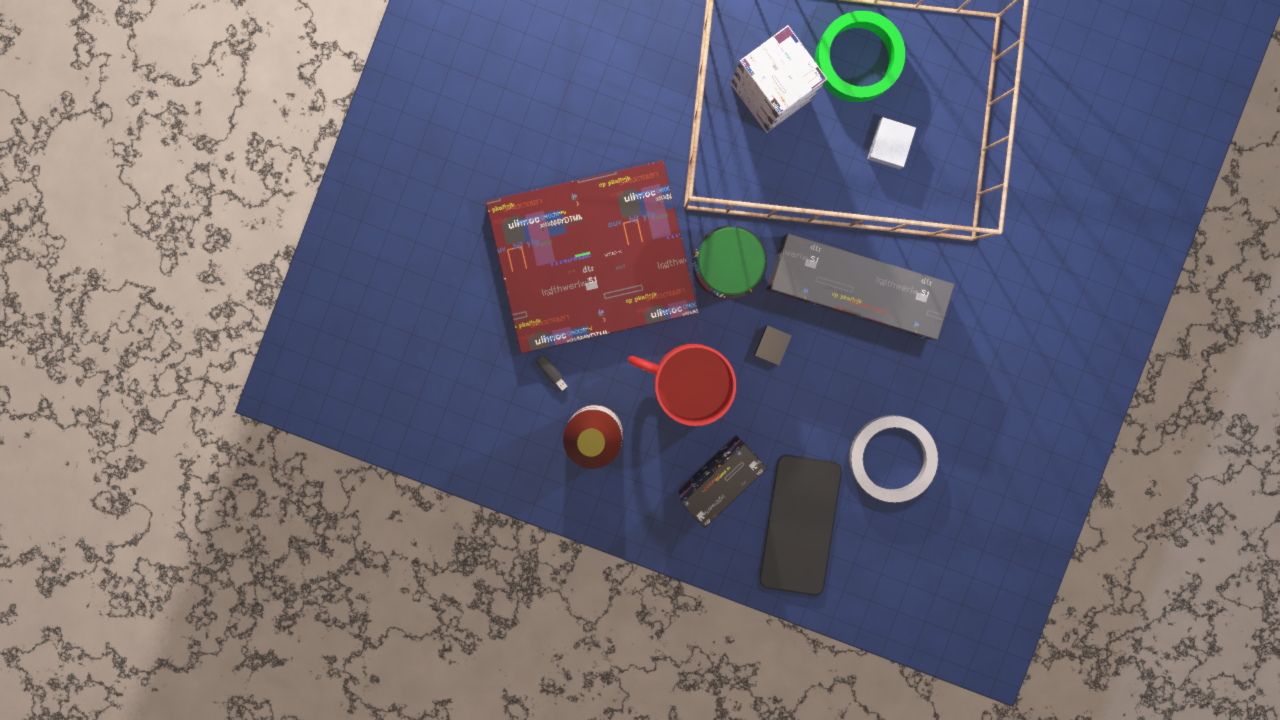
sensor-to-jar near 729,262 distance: 6.9 feet.
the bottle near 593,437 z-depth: 6.7 feet.
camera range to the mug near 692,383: 7.2 feet.
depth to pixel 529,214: 7.2 feet.
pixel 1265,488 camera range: 9.3 feet.
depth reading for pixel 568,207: 7.2 feet.
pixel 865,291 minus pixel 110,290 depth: -2.2 feet.
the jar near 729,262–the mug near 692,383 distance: 0.6 feet.
